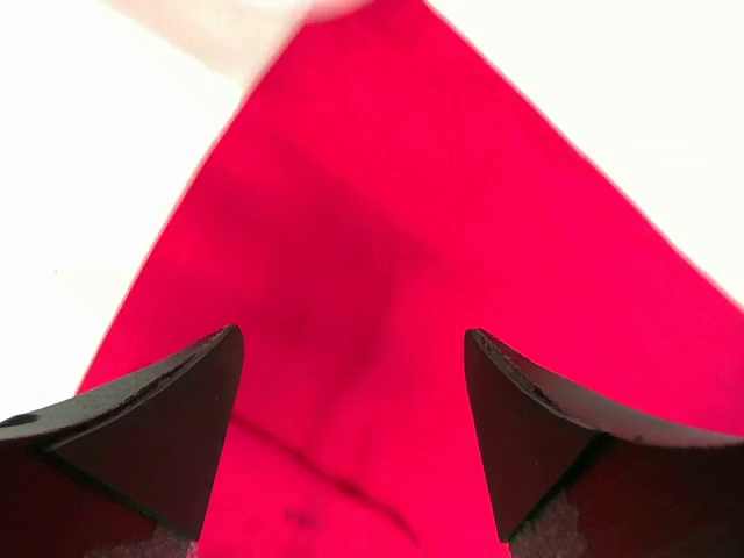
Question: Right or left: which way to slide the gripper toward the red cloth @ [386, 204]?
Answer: Right.

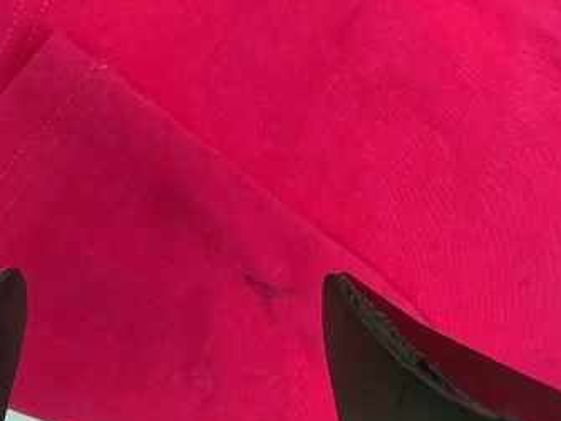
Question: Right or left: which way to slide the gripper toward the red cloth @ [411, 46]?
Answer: Right.

